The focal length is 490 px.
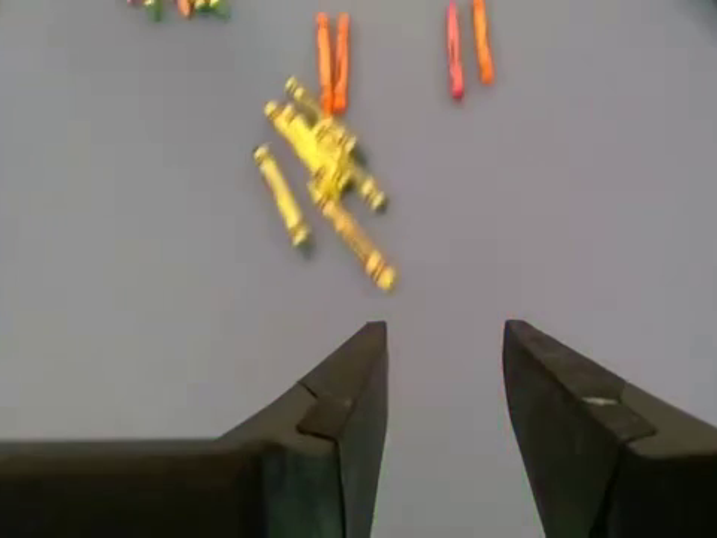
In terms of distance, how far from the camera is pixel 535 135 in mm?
322

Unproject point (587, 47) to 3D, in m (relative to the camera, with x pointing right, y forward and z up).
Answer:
(0.169, 0.343, 0.163)

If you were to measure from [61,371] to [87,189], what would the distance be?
124mm

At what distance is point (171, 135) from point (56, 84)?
110 mm

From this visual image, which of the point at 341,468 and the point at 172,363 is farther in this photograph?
the point at 172,363

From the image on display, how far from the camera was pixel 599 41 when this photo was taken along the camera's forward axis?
34.4 cm

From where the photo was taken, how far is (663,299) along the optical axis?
10.67 inches

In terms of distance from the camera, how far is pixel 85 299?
1.042ft

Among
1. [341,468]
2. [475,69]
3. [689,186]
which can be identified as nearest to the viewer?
[341,468]

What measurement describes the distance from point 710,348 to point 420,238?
0.178m

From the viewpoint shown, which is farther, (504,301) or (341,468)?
(504,301)

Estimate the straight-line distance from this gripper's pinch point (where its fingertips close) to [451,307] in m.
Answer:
0.182

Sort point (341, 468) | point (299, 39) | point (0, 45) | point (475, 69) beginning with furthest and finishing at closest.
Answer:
1. point (0, 45)
2. point (299, 39)
3. point (475, 69)
4. point (341, 468)

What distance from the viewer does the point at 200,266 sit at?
31.6 centimetres

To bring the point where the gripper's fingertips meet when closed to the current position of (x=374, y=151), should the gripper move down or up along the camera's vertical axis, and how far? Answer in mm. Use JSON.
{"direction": "up", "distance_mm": 98}

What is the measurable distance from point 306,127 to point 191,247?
11.0cm

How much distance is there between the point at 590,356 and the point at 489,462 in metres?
0.083

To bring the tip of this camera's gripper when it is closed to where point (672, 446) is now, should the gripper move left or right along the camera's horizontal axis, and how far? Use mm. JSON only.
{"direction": "right", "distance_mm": 17}

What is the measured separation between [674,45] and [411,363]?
301 millimetres

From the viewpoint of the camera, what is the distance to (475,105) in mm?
336

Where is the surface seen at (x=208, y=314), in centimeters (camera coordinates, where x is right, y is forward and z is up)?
(-9.0, 30.4, -2.8)

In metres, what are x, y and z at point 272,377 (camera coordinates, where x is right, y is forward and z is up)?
(-0.049, 0.285, -0.062)

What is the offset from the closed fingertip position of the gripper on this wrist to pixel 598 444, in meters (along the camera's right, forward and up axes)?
(0.013, -0.044, -0.005)

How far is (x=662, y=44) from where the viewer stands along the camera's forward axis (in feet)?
1.104

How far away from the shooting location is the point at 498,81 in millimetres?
341

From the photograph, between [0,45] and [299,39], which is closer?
[299,39]

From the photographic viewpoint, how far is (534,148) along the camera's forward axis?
1.043 feet
